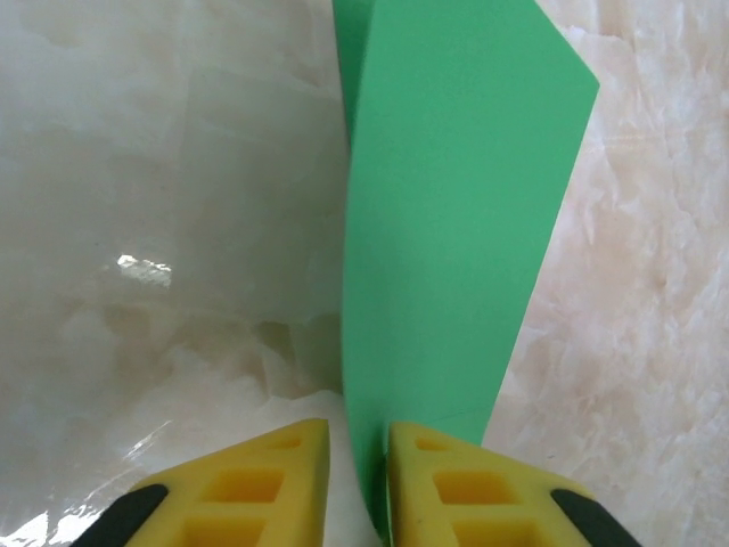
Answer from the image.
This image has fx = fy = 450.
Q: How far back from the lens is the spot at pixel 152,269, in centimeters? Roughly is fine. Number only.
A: 10
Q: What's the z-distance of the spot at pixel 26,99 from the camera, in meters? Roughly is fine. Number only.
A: 0.09
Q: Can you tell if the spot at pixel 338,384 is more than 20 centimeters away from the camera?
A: No.
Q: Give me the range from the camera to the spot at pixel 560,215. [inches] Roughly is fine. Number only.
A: 7
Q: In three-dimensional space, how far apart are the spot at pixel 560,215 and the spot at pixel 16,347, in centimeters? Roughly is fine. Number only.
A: 19
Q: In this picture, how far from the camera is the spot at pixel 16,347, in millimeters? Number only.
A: 89
